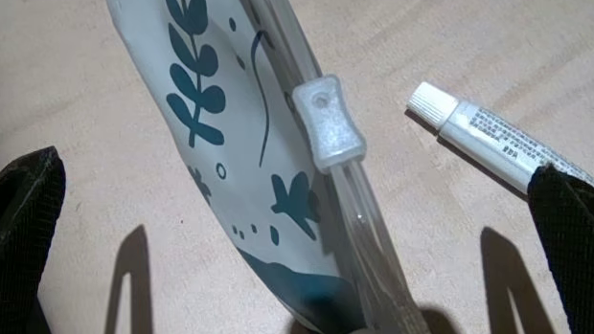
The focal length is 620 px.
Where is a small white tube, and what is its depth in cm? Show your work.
Location: (523, 153)
Opposite edges: (515, 192), (545, 145)
Span in the image = sqrt((545 - 515)^2 + (192 - 145)^2) = 56 px
True span ≈ 1.6 cm
Depth = focal length * true span / span in the image = 620 * 1.6 / 56 = 17.7 cm
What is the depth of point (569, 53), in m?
0.192
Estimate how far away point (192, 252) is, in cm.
18.9
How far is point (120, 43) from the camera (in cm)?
21.2
